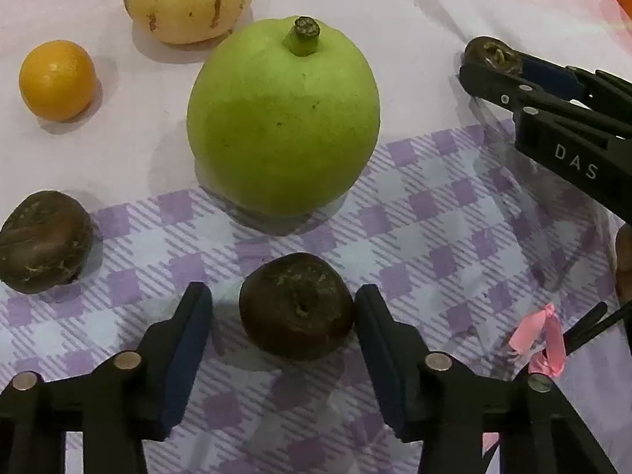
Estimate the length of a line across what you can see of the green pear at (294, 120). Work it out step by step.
Actual size ≈ 5.8 cm
Opposite edges: (199, 73), (368, 158)
Apparent size = √((368 − 199)² + (158 − 73)²) = 189 px
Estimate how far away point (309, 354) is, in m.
0.10
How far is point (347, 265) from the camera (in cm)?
13.6
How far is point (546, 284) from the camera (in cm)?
14.2
